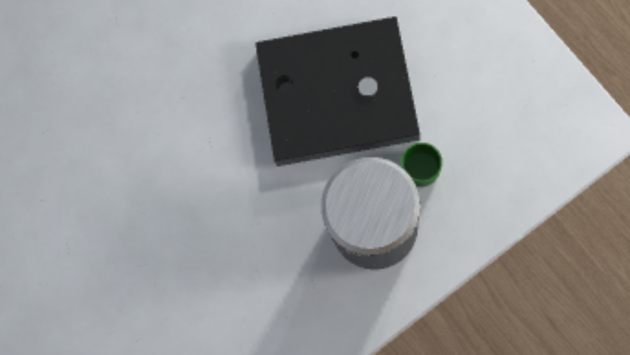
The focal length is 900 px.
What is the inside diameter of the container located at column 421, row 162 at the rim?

3.1 centimetres

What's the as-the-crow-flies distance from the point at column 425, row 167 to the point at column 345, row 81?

10.3 centimetres

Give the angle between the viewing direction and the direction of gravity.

13 degrees

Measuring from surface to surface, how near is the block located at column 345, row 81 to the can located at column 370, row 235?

3.2 centimetres

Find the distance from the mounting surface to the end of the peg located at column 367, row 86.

0.6 centimetres

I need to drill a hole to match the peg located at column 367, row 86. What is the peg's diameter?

1.6 centimetres

